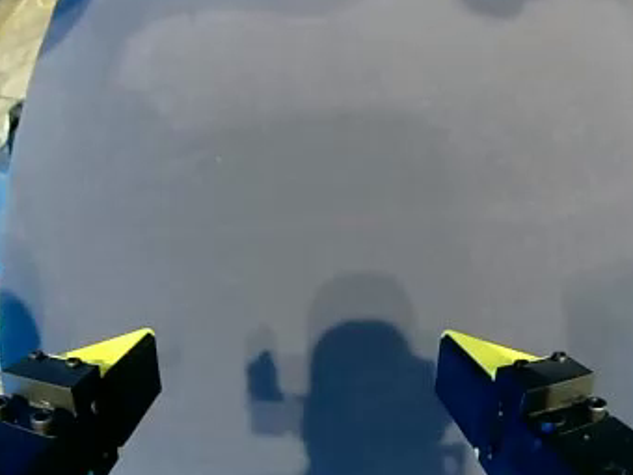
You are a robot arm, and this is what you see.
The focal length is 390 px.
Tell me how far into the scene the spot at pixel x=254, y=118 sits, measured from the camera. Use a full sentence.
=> From the lens, the spot at pixel x=254, y=118 is about 29.5cm away.
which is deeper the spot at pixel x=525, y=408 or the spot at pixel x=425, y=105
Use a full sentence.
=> Checking the spot at pixel x=525, y=408 against the spot at pixel x=425, y=105, the farther from the camera turns out to be the spot at pixel x=425, y=105.
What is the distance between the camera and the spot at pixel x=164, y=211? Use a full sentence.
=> The distance between the lens and the spot at pixel x=164, y=211 is 29.0cm.
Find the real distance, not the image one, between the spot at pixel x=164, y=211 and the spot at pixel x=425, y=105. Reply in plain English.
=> Straight-line distance, the spot at pixel x=164, y=211 to the spot at pixel x=425, y=105: 21.9cm.
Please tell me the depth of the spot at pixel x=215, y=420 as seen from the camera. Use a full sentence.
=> From the lens, the spot at pixel x=215, y=420 is about 25.7cm away.
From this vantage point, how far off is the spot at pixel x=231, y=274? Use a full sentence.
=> The distance between the lens and the spot at pixel x=231, y=274 is 27.5cm.
